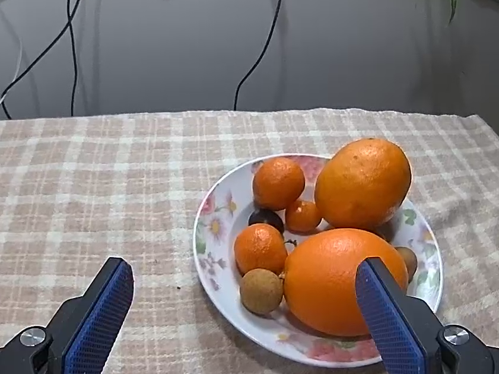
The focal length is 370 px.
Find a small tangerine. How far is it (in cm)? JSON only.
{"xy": [279, 181], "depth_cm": 25.1}
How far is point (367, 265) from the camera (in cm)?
11.0
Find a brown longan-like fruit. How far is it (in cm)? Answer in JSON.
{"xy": [261, 291], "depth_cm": 19.5}
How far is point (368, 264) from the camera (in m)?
0.110
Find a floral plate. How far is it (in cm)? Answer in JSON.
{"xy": [213, 246], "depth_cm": 23.2}
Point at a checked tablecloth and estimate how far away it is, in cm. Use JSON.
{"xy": [13, 222], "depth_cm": 24.7}
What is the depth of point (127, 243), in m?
0.254
